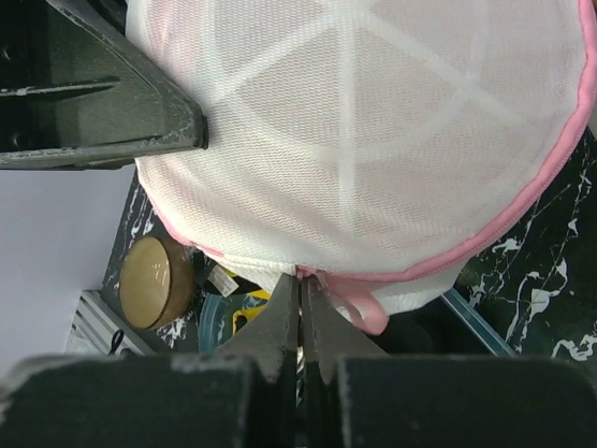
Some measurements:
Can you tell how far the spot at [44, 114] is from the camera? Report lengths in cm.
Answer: Estimated at 15.0 cm.
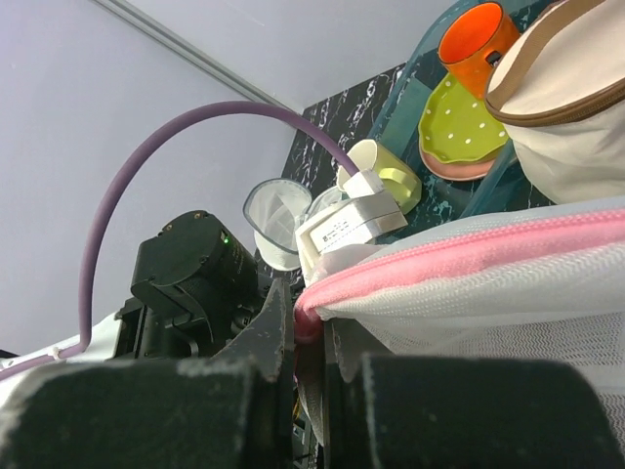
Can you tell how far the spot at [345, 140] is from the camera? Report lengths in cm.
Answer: Estimated at 81.1 cm.
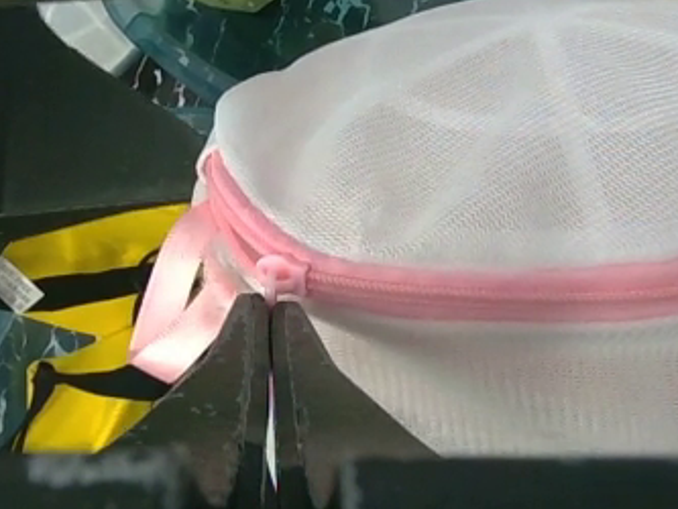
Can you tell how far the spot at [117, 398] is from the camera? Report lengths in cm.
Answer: Estimated at 37.5 cm.
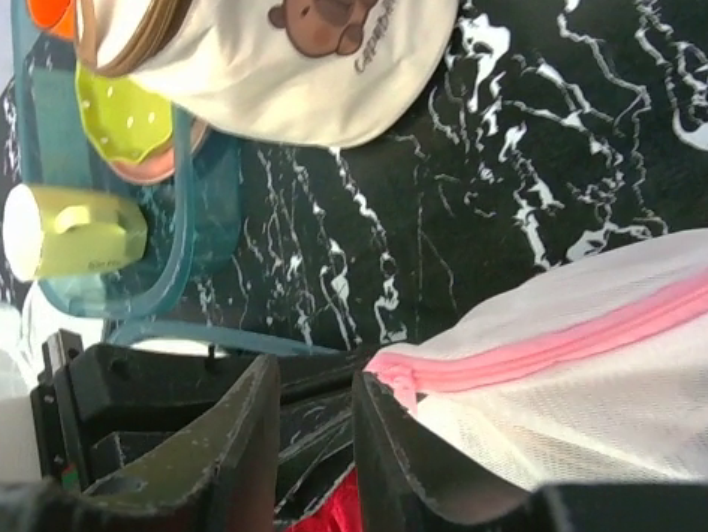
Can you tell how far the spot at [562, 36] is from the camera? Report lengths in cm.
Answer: Estimated at 34.4 cm.
